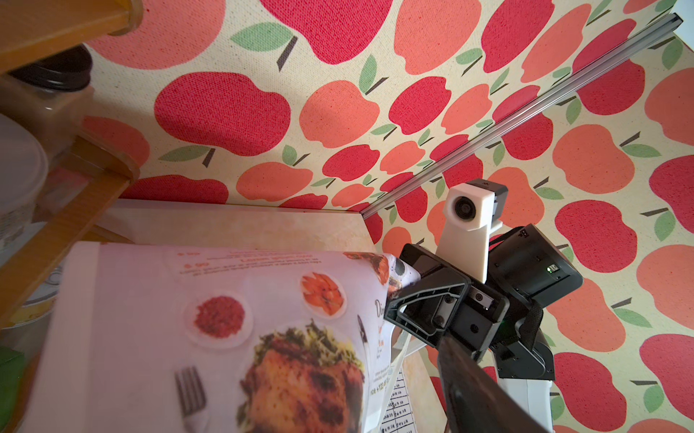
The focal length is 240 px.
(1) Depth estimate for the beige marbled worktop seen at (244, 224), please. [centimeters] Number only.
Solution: 51.0
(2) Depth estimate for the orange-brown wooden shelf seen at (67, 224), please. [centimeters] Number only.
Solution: 18.4
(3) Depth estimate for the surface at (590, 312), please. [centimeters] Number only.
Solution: 65.8
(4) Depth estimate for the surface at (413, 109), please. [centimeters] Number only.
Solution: 53.6
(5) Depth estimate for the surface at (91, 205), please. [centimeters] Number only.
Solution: 20.1
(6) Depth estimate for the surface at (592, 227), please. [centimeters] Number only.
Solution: 66.2
